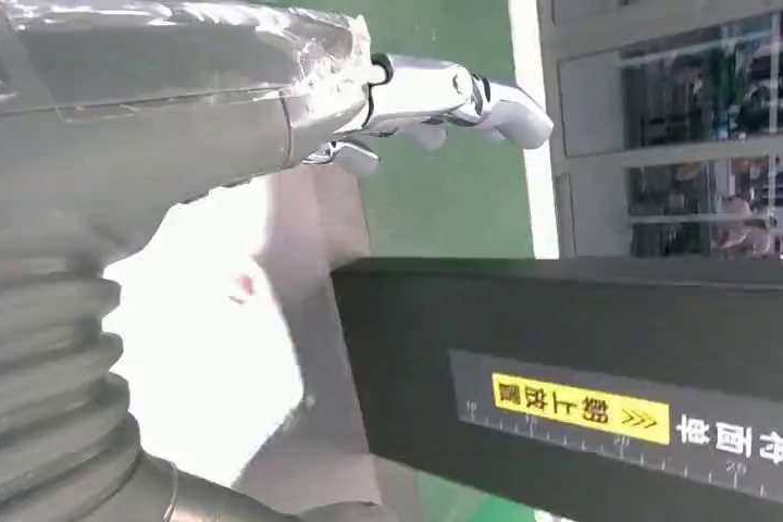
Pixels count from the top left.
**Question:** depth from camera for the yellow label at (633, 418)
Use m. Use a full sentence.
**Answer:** The camera is separated from the yellow label at (633, 418) by 0.226 m.

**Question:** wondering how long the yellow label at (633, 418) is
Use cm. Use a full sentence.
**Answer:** The overall length of the yellow label at (633, 418) works out to 9.2 cm.

